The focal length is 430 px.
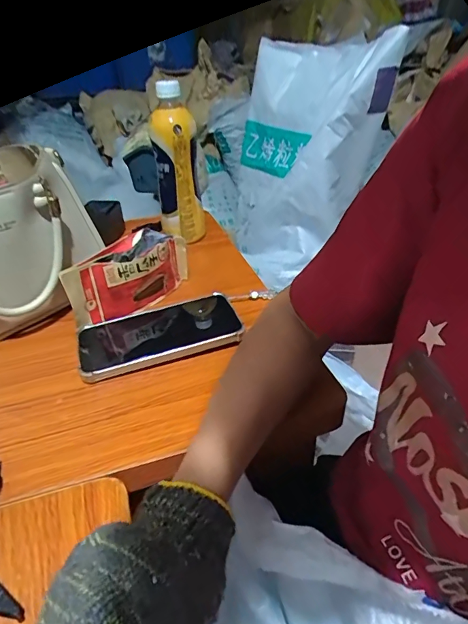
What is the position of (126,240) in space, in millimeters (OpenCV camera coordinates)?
(-122, -81, 490)

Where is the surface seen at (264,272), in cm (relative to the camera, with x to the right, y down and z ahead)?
(7.7, -10.1, 109.5)

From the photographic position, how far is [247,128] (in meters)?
1.090

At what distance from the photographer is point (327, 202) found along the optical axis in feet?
3.185

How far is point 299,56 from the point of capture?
3.346ft

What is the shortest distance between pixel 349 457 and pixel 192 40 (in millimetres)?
2067

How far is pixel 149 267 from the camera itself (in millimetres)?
486

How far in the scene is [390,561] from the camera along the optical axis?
0.300 m

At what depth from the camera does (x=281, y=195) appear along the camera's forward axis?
1.049 metres

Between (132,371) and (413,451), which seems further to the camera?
(132,371)

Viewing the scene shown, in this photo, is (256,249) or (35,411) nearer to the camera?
(35,411)

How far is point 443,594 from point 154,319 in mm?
373

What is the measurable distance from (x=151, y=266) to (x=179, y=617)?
0.351 m

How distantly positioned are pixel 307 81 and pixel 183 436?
36.41 inches

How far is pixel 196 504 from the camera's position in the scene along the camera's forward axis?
0.826ft

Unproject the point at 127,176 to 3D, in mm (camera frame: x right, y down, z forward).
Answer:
(-408, -520, 1652)

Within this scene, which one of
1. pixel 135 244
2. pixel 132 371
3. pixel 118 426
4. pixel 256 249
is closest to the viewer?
pixel 118 426

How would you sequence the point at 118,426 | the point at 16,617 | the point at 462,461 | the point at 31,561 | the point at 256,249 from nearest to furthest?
the point at 462,461 < the point at 16,617 < the point at 31,561 < the point at 118,426 < the point at 256,249

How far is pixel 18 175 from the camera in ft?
1.705

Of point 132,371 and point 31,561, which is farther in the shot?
point 132,371

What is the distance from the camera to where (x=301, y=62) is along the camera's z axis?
1.019 metres

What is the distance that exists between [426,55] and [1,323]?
2.415 meters

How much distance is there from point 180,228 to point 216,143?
1248 millimetres
